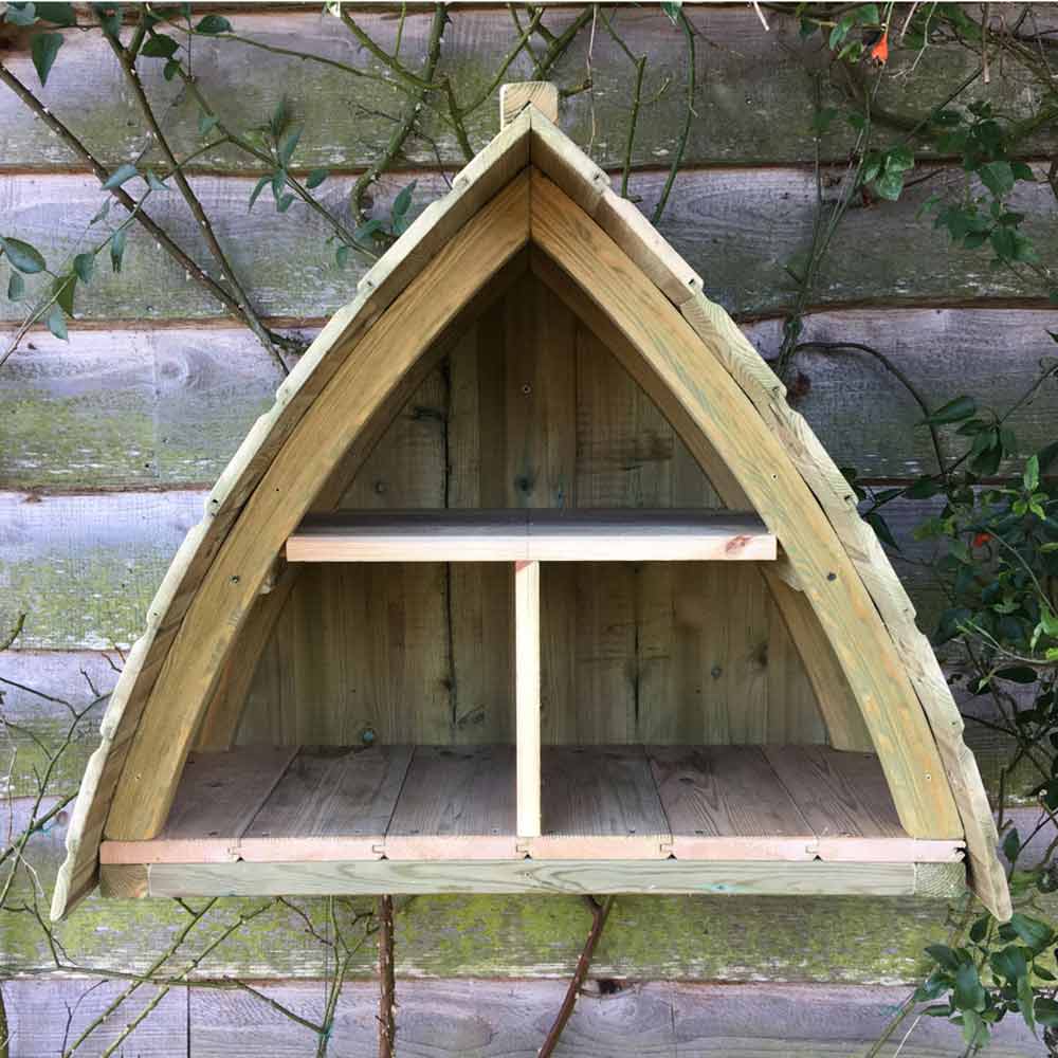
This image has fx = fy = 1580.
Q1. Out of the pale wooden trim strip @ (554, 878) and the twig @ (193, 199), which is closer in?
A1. the pale wooden trim strip

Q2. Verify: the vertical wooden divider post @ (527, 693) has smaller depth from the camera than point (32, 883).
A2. yep

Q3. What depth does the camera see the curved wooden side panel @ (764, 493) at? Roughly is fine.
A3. around 99cm

